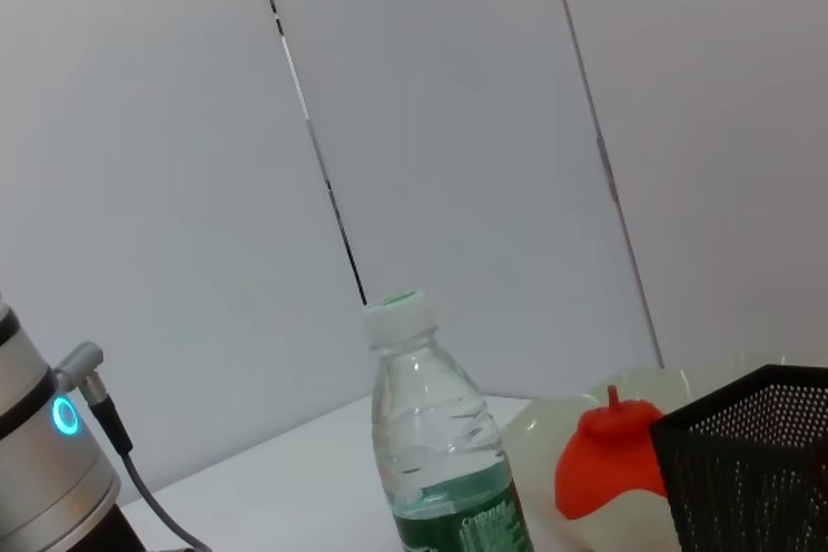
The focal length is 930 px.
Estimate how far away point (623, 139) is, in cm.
64.3
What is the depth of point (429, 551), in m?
0.424
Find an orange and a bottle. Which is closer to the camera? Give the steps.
Orange: at (608, 458), depth ≈ 50.6 cm
Bottle: at (458, 511), depth ≈ 41.5 cm
Comparison: 41.5 < 50.6
Closer: bottle
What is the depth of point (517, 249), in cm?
77.9
